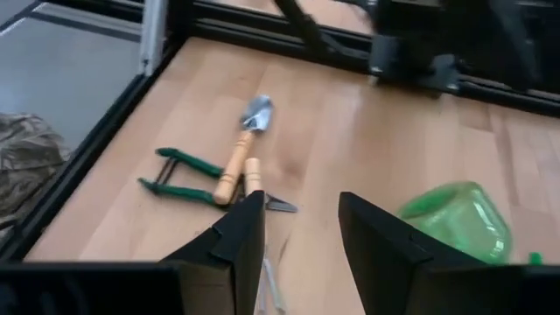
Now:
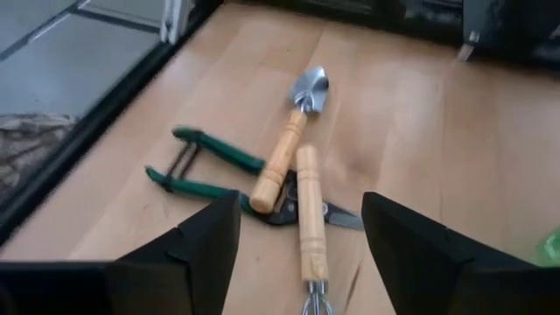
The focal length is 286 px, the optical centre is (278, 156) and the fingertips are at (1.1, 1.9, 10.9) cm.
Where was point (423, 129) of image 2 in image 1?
[338, 140]
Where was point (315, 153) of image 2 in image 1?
[258, 162]
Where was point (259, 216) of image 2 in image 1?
[219, 207]
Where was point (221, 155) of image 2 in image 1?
[192, 166]
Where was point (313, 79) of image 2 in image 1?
[259, 105]
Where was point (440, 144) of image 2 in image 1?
[350, 151]
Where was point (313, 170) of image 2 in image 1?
[257, 174]
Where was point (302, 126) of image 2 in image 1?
[249, 142]
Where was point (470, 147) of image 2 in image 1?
[370, 151]
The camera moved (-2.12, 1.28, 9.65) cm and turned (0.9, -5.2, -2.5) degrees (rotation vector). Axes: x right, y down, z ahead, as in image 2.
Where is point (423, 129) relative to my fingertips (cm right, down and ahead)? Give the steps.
Match in image 1: (338, 140)
Lens distortion: small
Without the rotation = (338, 140) rotated by (-0.9, 5.2, 2.5) degrees = (366, 147)
Shift in x = 366 - 423 = -57 px
Pixels from centre = 366 - 278 = 88 px
Depth = (focal length · move right - pixels from centre · move ahead) / shift = (286 · (-2.12) - 88 · 9.65) / (-57) = (-606.32 - 849.2) / (-57) = -1455.52 / (-57) = 25.5 cm
Right of the camera = (x - centre x) · depth / focal length = (423 - 278) · 25.5 / 286 = 12.9 cm
Down from the camera = (y - centre y) · depth / focal length = (129 - 156) · 25.5 / 286 = -2.4 cm
From the fingertips = (right, down, depth) - fingertips = (12.9, -2.4, 25.5) - (1.1, 1.9, 10.9) = (11.8, -4.3, 14.6) cm
Between the fingers? no
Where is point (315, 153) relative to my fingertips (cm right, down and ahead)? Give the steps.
Match in image 1: (258, 162)
Lens distortion: small
Without the rotation = (258, 162) rotated by (-0.9, 5.2, 2.5) degrees = (284, 166)
Shift in x = 284 - 315 = -31 px
Pixels from centre = 284 - 278 = 6 px
Depth = (focal length · move right - pixels from centre · move ahead) / shift = (286 · (-2.12) - 6 · 9.65) / (-31) = (-606.32 - 57.9) / (-31) = -664.22 / (-31) = 21.4 cm
Right of the camera = (x - centre x) · depth / focal length = (315 - 278) · 21.4 / 286 = 2.8 cm
Down from the camera = (y - centre y) · depth / focal length = (153 - 156) · 21.4 / 286 = -0.2 cm
From the fingertips = (right, down, depth) - fingertips = (2.8, -0.2, 21.4) - (1.1, 1.9, 10.9) = (1.7, -2.1, 10.5) cm
Between the fingers? no
